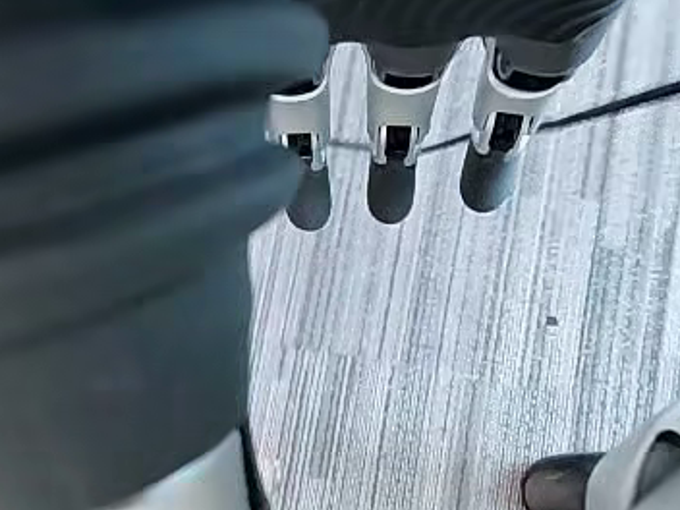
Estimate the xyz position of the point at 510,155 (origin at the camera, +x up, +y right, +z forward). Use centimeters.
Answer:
(2.8, 4.9, 16.9)

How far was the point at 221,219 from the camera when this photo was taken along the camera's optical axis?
0.198 feet

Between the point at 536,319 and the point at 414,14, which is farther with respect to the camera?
the point at 536,319

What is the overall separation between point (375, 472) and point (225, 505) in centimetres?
55.5

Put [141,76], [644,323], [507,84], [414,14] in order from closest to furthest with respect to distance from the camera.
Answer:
[141,76] → [414,14] → [507,84] → [644,323]

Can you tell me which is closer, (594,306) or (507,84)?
(507,84)

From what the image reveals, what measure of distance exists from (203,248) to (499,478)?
568mm

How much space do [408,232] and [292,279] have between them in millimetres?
137

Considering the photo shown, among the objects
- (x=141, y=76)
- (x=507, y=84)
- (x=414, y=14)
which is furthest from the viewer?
(x=507, y=84)

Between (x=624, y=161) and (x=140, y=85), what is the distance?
0.603m

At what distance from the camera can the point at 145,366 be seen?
61 mm

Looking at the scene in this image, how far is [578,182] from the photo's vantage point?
0.578 metres

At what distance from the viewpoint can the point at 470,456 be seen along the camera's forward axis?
569mm

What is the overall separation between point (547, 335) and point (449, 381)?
106 millimetres

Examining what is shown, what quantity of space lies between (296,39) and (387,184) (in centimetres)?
12.7

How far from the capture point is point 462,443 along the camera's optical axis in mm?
572

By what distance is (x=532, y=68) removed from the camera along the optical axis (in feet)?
0.414

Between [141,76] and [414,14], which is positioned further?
[414,14]

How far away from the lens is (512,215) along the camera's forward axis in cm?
58.9

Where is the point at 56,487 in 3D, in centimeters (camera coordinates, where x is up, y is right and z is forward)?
(-2.5, -3.0, 6.2)

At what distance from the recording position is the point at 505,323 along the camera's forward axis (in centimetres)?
57.7

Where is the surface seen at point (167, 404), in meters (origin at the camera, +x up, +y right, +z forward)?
(-0.016, -0.019, 0.063)

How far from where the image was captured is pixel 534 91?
0.138 m
